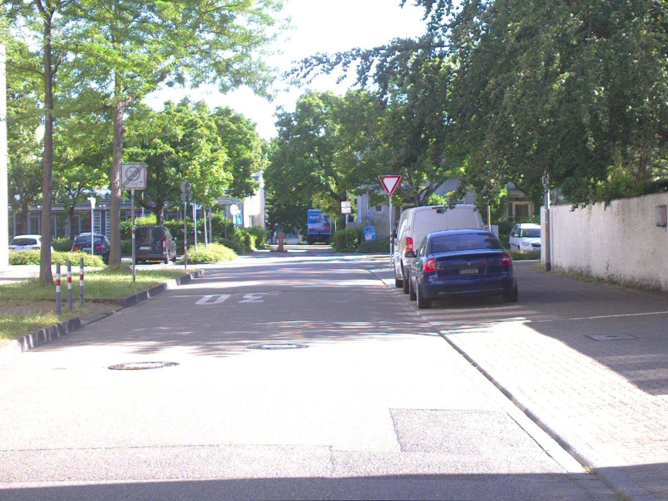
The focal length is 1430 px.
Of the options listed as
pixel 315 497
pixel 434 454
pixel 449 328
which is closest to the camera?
pixel 315 497

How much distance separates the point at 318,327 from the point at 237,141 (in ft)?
181

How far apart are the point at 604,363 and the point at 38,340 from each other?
774 cm

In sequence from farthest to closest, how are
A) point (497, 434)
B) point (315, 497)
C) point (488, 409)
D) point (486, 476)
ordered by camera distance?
point (488, 409) → point (497, 434) → point (486, 476) → point (315, 497)

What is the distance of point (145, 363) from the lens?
16319 millimetres

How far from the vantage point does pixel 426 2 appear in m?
23.5

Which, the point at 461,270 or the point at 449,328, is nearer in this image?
the point at 449,328

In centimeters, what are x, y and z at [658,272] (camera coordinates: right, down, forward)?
(614, 41, 2699)

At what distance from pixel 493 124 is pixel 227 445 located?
15.4 metres

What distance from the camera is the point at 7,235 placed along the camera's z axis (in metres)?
46.3

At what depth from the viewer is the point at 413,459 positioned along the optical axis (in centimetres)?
956

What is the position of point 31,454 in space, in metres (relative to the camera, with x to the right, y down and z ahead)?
(-2.07, 1.39, 9.82)

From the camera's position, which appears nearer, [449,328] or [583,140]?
[449,328]

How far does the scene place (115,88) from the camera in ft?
134

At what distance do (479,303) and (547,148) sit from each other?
442 cm

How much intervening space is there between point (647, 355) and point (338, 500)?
8.62 meters

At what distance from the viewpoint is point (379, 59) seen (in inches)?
920

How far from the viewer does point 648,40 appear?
2080 centimetres

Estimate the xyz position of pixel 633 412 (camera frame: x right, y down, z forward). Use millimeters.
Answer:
(2440, 1309, 11633)

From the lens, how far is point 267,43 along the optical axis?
42.9 m

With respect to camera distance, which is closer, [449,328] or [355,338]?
[355,338]

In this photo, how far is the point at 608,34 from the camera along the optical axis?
23175 mm

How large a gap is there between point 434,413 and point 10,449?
11.7ft
